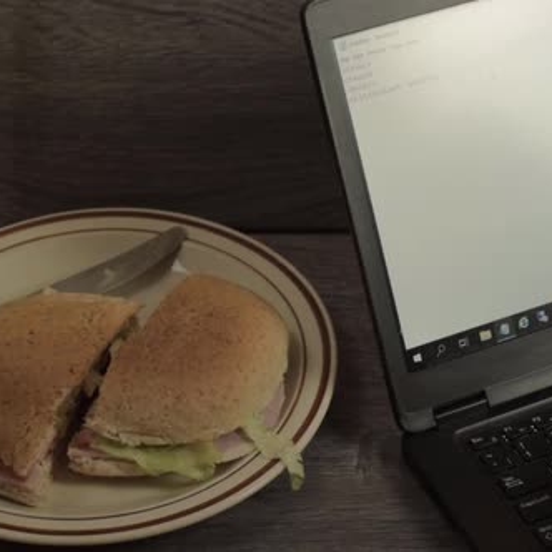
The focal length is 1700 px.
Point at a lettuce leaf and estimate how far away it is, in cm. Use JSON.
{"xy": [167, 458], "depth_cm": 78.7}
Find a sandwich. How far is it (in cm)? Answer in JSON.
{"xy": [192, 389], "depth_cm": 78.1}
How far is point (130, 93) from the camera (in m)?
0.92
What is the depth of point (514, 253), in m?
0.82
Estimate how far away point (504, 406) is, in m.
0.82
